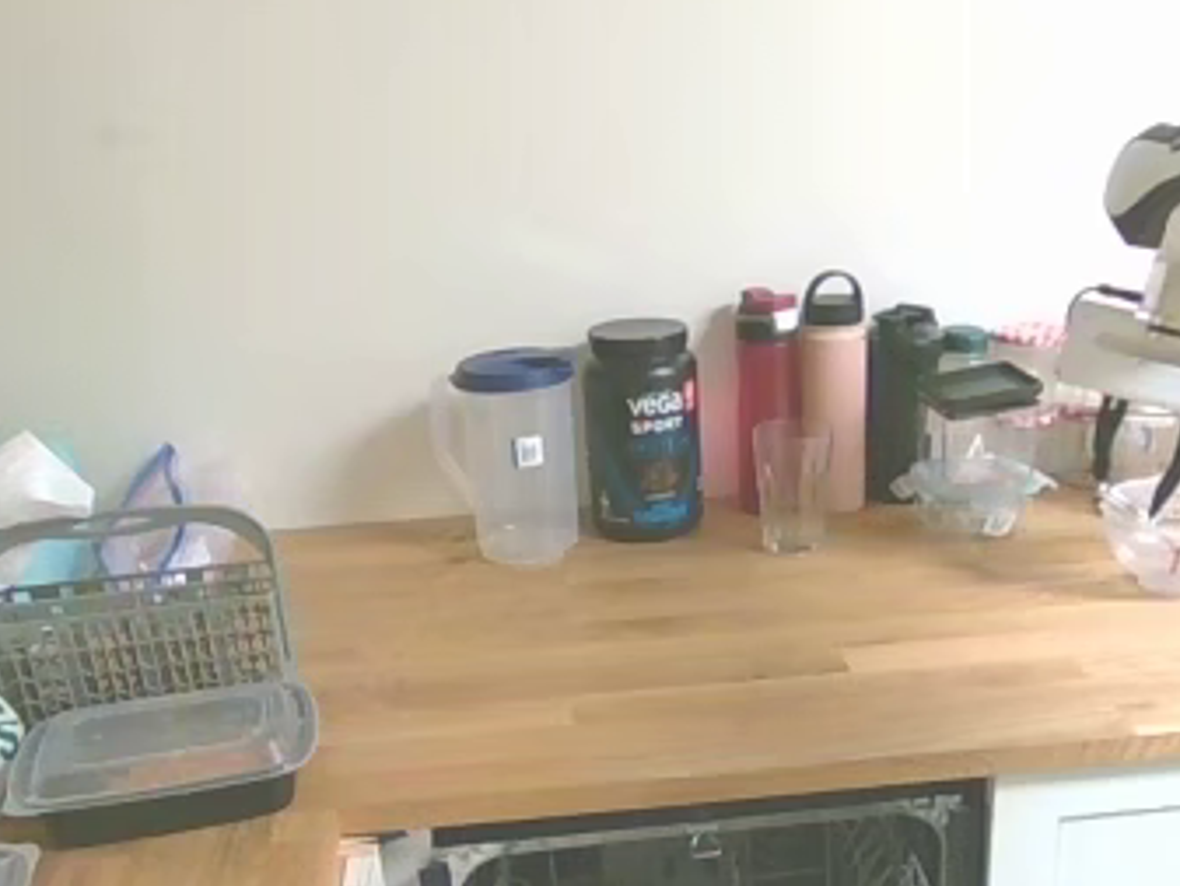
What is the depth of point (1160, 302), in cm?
122.4
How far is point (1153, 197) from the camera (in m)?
1.089
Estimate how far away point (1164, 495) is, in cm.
126.5
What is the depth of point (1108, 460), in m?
1.291
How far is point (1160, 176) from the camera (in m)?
1.082
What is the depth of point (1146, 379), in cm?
125.8
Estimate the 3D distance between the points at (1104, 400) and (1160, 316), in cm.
9.4
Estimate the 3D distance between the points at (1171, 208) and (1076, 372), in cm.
22.8
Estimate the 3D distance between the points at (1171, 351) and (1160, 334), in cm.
2.2
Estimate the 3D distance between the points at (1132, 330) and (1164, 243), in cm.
14.4
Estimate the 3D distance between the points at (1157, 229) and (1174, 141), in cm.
7.0
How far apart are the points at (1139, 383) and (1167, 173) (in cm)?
23.6
